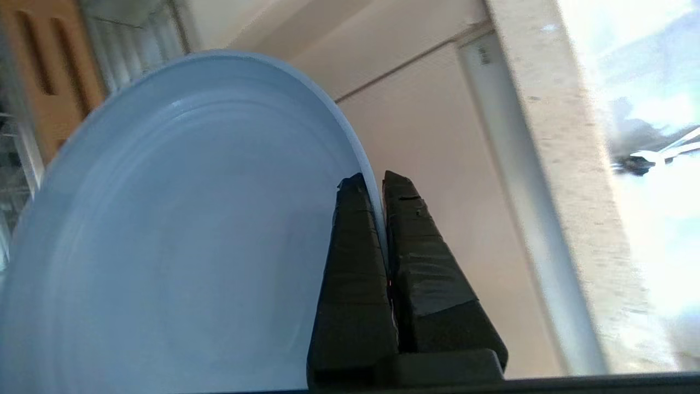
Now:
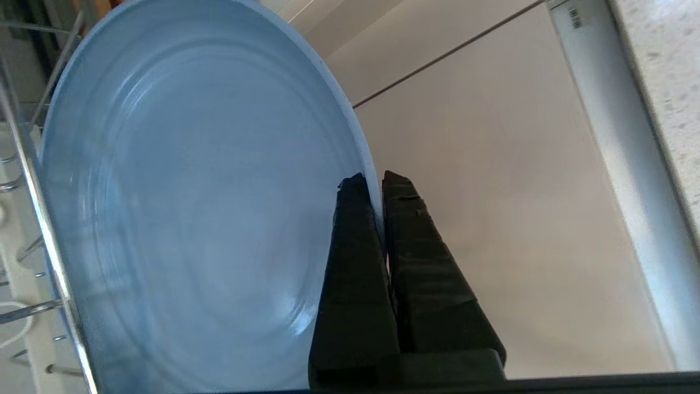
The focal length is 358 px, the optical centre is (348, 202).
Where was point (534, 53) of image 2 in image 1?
[445, 87]
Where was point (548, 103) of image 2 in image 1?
[457, 133]
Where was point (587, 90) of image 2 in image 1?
[488, 124]
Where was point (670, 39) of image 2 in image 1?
[545, 87]
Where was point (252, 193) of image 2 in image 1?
[160, 223]
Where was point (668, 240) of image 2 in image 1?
[553, 259]
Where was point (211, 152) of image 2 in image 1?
[122, 183]
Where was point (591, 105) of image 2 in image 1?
[492, 137]
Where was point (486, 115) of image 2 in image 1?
[407, 140]
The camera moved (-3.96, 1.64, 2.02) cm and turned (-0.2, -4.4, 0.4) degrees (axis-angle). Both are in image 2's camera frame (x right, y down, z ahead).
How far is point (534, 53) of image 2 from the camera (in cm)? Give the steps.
Same point in image 1: (445, 87)
Lens distortion: small
Corrected for the turn = (445, 87) rotated by (0.2, 4.4, -0.4) degrees = (474, 82)
Parallax in x = 474 - 534 = -60 px
Pixels from centre = 474 - 348 = 126 px
Depth = (focal length * move right - pixels from centre * move ahead) / parallax = (358 * (-3.96) - 126 * 2.02) / (-60) = (-1417.68 - 254.52) / (-60) = -1672.2 / (-60) = 27.9 cm
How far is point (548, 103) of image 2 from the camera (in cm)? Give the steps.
Same point in image 1: (457, 133)
Lens distortion: small
Corrected for the turn = (457, 133) rotated by (0.2, 4.4, -0.4) degrees = (487, 129)
Parallax in x = 487 - 548 = -61 px
Pixels from centre = 487 - 348 = 139 px
Depth = (focal length * move right - pixels from centre * move ahead) / parallax = (358 * (-3.96) - 139 * 2.02) / (-61) = (-1417.68 - 280.78) / (-61) = -1698.46 / (-61) = 27.8 cm
